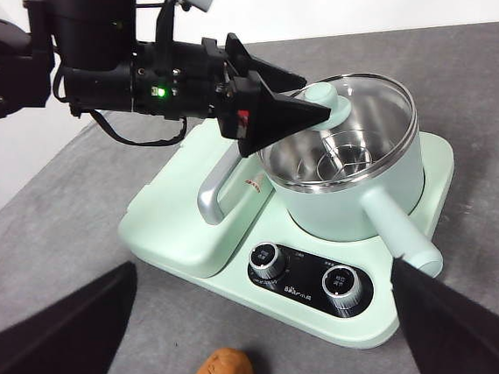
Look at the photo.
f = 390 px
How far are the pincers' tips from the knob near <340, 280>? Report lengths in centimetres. 24.8
